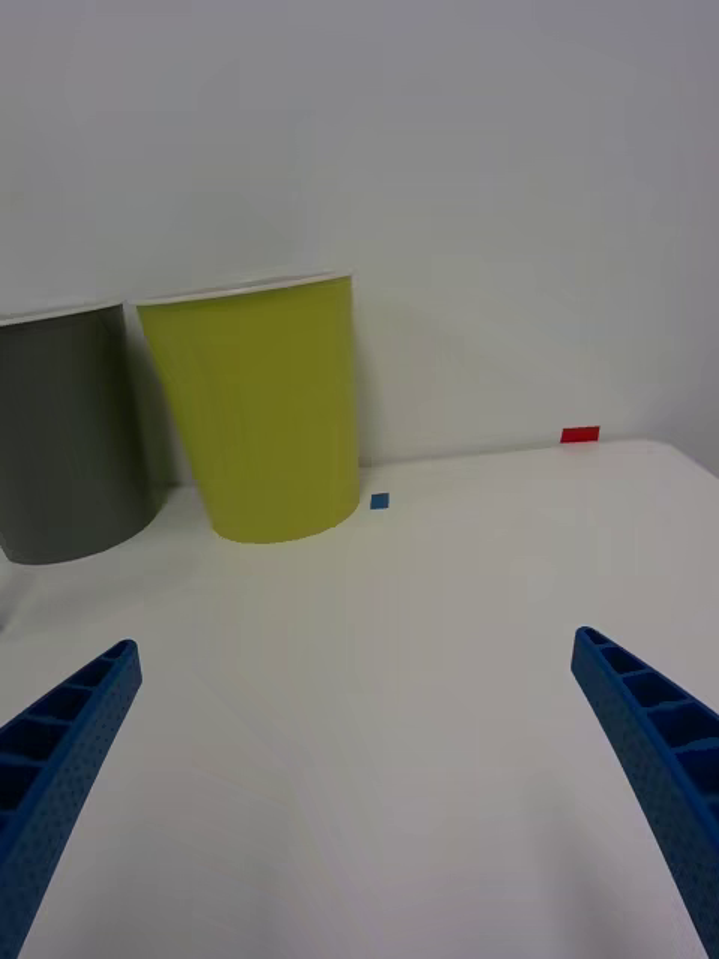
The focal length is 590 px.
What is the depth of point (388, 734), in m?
0.324
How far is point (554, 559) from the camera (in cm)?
46.9
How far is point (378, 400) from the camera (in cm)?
68.1
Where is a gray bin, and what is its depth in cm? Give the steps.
Position in the image: (71, 447)
Endpoints: (47, 313), (82, 555)
Size in pixels = √((82 - 47)² + (555 - 313)²) = 245 px
Actual size ≈ 23.0 cm
Distance from the camera = focal length × actual size / size in pixels = 590 × 23.0 / 245 = 55.4 cm
